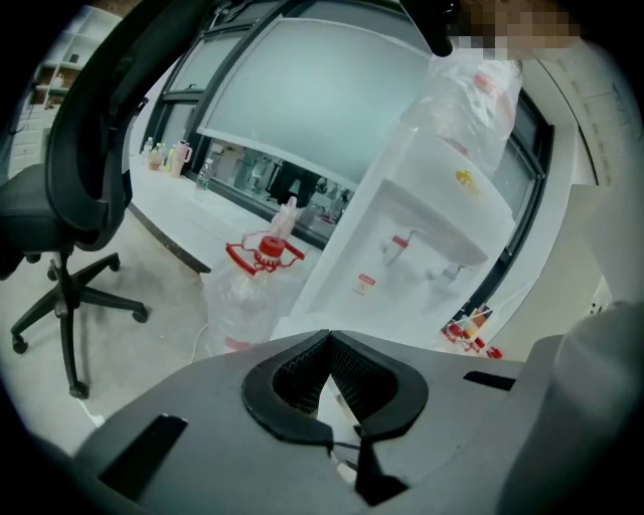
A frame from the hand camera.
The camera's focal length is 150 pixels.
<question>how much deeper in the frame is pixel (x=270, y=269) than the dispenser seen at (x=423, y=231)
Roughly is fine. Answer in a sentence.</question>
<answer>The front-to-back separation from the dispenser seen at (x=423, y=231) back to pixel (x=270, y=269) is 0.12 meters.</answer>
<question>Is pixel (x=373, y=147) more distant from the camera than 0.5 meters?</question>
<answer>yes</answer>
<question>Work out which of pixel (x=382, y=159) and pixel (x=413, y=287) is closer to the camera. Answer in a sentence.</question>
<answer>When pixel (x=382, y=159) and pixel (x=413, y=287) are compared by distance to the camera, the closer is pixel (x=382, y=159).</answer>
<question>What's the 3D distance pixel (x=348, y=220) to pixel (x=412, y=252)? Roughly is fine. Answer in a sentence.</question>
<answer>The straight-line distance between pixel (x=348, y=220) and pixel (x=412, y=252) is 0.13 meters.</answer>
